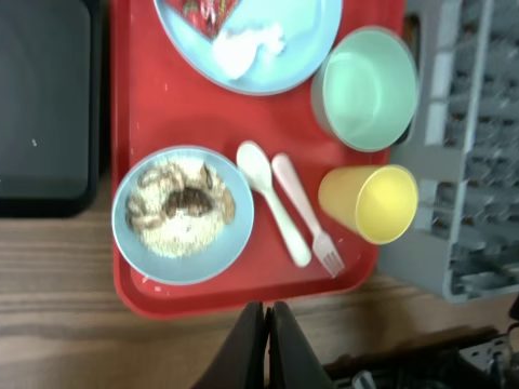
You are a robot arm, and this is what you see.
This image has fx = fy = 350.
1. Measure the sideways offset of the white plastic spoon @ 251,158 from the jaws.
Left 19 millimetres.
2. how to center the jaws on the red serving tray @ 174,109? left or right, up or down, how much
Left 88 millimetres, then up 1 millimetre.
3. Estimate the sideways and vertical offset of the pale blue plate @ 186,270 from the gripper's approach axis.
It's 77 millimetres left and 132 millimetres down in the gripper's frame.
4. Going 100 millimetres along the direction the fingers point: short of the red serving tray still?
Yes.
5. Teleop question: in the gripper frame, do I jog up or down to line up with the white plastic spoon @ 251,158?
It's down in the gripper's frame.
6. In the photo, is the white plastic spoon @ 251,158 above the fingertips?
Yes.
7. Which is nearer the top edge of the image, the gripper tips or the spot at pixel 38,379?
The gripper tips are closer to the top edge than the spot at pixel 38,379.
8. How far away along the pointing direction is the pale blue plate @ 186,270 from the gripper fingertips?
Approximately 189 millimetres.
